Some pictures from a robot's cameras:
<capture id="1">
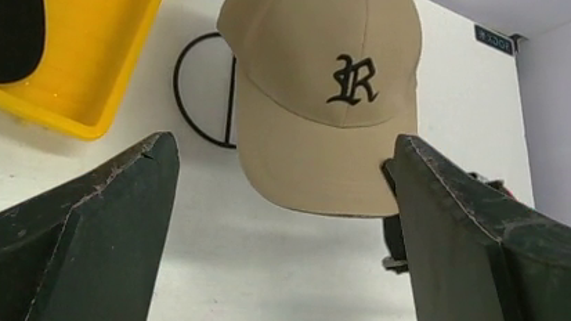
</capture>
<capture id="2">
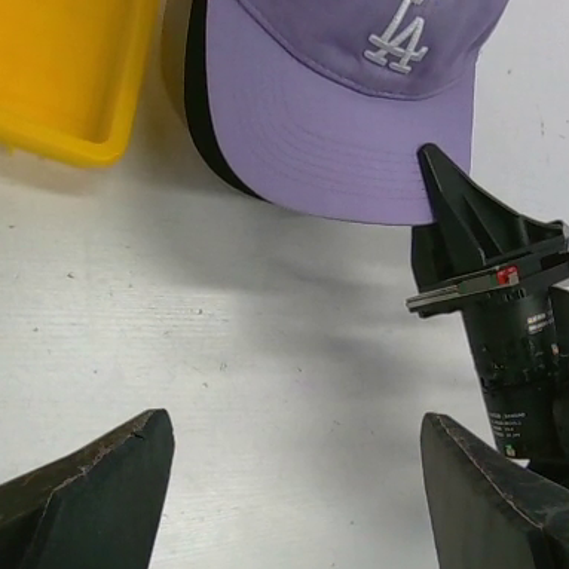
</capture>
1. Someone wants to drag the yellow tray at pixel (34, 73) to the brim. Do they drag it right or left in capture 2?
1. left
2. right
2
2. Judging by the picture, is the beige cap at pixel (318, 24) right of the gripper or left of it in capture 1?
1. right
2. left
1
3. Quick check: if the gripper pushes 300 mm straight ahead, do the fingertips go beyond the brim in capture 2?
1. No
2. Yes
2
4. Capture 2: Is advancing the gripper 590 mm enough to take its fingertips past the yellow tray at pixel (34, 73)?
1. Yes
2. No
1
